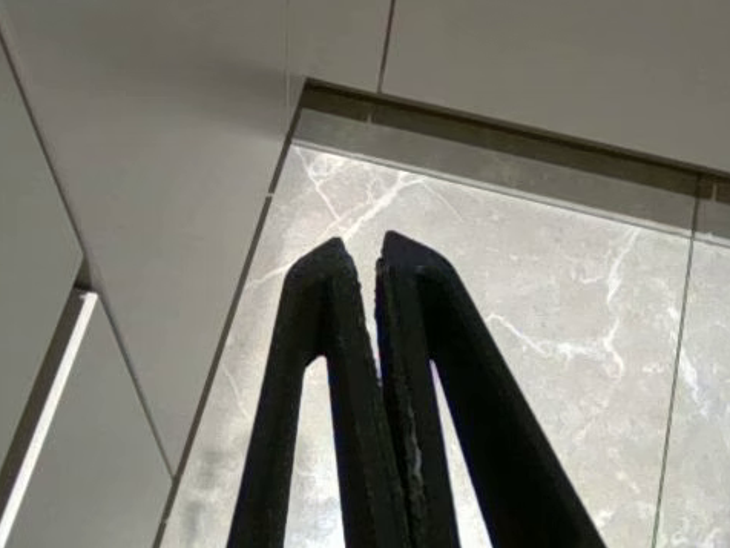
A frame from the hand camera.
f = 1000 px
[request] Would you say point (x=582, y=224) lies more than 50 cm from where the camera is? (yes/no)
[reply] yes
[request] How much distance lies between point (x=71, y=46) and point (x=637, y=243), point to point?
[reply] The distance of point (x=71, y=46) from point (x=637, y=243) is about 66.5 cm.
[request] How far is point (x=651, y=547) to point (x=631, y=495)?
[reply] A straight line from point (x=651, y=547) to point (x=631, y=495) would be 4.5 cm long.
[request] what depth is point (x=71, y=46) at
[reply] Point (x=71, y=46) has a depth from the camera of 33.9 cm.
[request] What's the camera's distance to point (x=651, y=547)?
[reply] In camera coordinates, point (x=651, y=547) has a depth of 83.3 cm.
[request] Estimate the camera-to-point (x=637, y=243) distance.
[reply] The z-distance from the camera to point (x=637, y=243) is 90.8 cm.
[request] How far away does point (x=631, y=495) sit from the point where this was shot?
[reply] In this image, the depth of point (x=631, y=495) is roughly 84.5 cm.
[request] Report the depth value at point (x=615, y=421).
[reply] Point (x=615, y=421) is at a depth of 86.1 cm.
